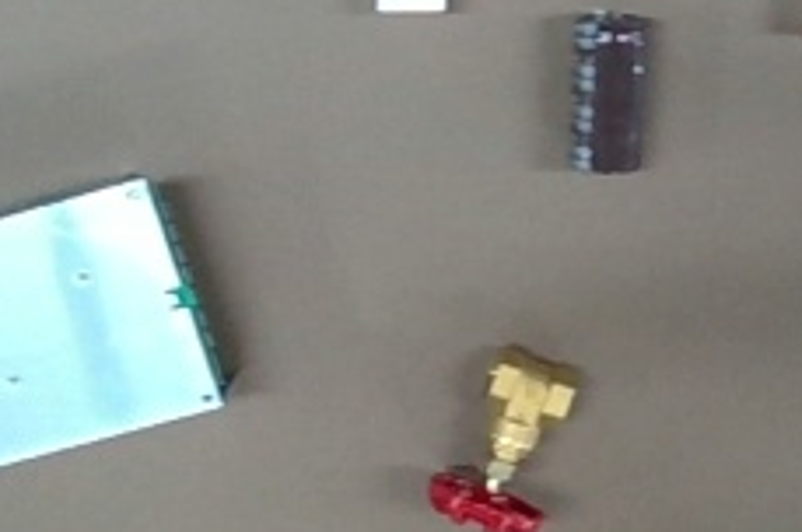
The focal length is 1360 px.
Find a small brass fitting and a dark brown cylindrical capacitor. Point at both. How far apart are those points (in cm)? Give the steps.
Small brass fitting: pixel (530, 390), depth ≈ 56.7 cm
Dark brown cylindrical capacitor: pixel (607, 40), depth ≈ 53.1 cm
Gap across the image ≈ 14.4 cm
Depth gap = 56.7 - 53.1 = 3.6 cm
Distance = sqrt(gap across the image^2 + depth gap^2) = sqrt(14.4^2 + 3.6^2) = 14.8 cm
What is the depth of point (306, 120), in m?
0.56
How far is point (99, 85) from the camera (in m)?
0.56
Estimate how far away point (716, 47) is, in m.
0.56
